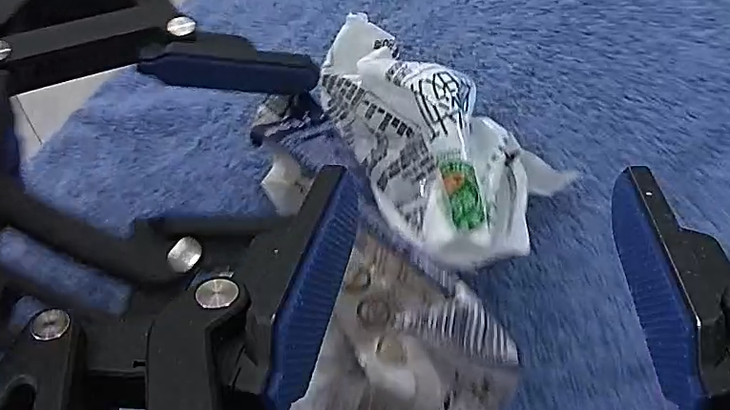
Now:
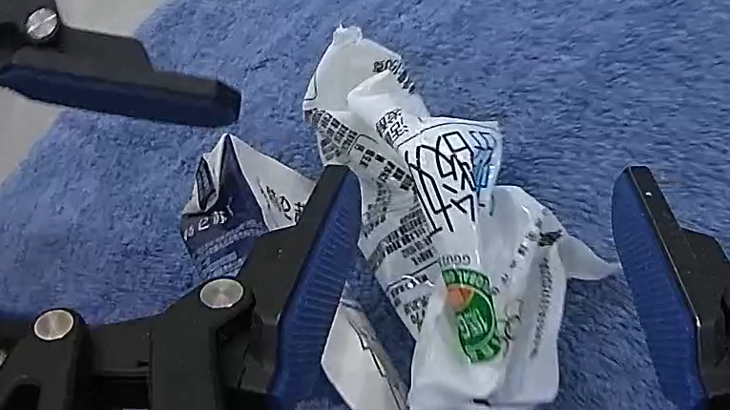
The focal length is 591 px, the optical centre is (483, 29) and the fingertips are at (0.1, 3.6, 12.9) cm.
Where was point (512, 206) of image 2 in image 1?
[486, 131]
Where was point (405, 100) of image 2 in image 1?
[399, 64]
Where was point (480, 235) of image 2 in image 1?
[462, 146]
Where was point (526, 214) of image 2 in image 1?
[496, 136]
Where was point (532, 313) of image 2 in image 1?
[505, 206]
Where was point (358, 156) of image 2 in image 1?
[364, 110]
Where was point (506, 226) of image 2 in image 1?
[483, 146]
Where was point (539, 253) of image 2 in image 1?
[506, 165]
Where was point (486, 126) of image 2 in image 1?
[464, 74]
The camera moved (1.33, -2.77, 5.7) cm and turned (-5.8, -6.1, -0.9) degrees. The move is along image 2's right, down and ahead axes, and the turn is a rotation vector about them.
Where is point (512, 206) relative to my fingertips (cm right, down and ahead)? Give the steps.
Match in image 1: (486, 131)
Lens distortion: small
Corrected for the turn = (486, 131) rotated by (5.8, 6.1, 0.9) degrees = (548, 71)
Disparity in y = 71 − 206 = -135 px
Pixels from centre = 71 − 29 = 42 px
Depth = (focal length × move down − pixels from centre × move ahead) / disparity = (591 × (-2.77) − 42 × 5.7) / (-135) = (-1637.07 − 239.4) / (-135) = -1876.47 / (-135) = 13.9 cm
Right of the camera = (x − centre x) × depth / focal length = (512 − 483) × 13.9 / 591 = 0.7 cm
Down from the camera = (y − centre y) × depth / focal length = (206 − 29) × 13.9 / 591 = 4.2 cm
From the fingertips = (right, down, depth) − fingertips = (0.7, 4.2, 13.9) − (0.1, 3.6, 12.9) = (0.6, 0.6, 1.0) cm
Would the fingertips close on that exact spot? maybe
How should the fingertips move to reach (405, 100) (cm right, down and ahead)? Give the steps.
Match in image 1: (399, 64)
Lens distortion: small
Corrected for the turn = (399, 64) rotated by (5.8, 6.1, 0.9) degrees = (462, 3)
Disparity in y = 3 − 100 = -97 px
Pixels from centre = 3 − 29 = -26 px
Depth = (focal length × move down − pixels from centre × move ahead) / disparity = (591 × (-2.77) − (-26) × 5.7) / (-97) = (-1637.07 − (-148.2)) / (-97) = -1488.87 / (-97) = 15.3 cm
Right of the camera = (x − centre x) × depth / focal length = (405 − 483) × 15.3 / 591 = -2.0 cm
Down from the camera = (y − centre y) × depth / focal length = (100 − 29) × 15.3 / 591 = 1.8 cm
From the fingertips = (right, down, depth) − fingertips = (-2.0, 1.8, 15.3) − (0.1, 3.6, 12.9) = (-2.1, -1.8, 2.4) cm
Would the fingertips close on that exact spot? no
